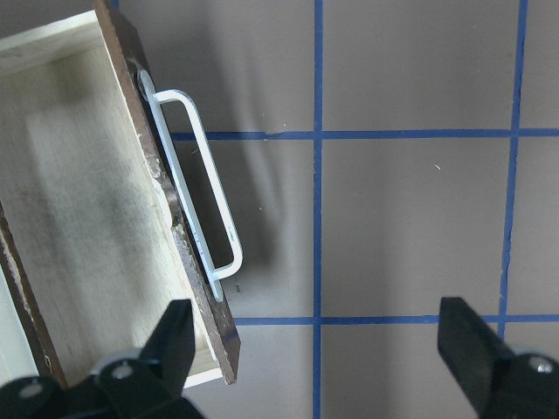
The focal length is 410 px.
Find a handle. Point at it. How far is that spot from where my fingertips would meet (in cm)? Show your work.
Where the fingertips would meet: at (316, 307), depth: about 15.9 cm
Handle: at (155, 98), depth: about 33.3 cm
Forward = object depth - fingertip depth = 33.3 - 15.9 = 17.4 cm
Right of the fingertips: about -11.8 cm
Down from the fingertips: about -12.8 cm
Straight-line distance = sqrt(forward^2 + right^2 + down^2) = sqrt(17.4^2 + (-11.8)^2 + (-12.8)^2) = 24.6 cm
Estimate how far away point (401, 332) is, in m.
0.527
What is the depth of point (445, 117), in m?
0.489
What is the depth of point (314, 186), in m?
0.501
